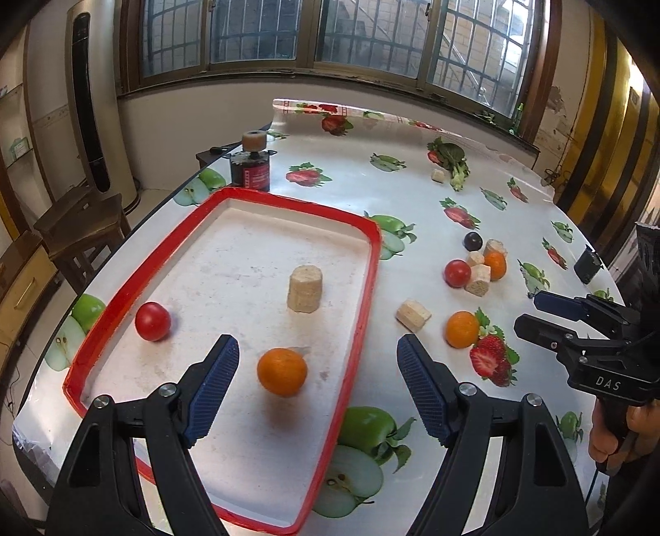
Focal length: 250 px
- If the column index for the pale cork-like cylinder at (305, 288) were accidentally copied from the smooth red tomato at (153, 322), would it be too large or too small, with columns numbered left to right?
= too small
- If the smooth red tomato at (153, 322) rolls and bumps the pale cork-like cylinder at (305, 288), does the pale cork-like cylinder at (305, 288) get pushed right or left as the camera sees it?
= right
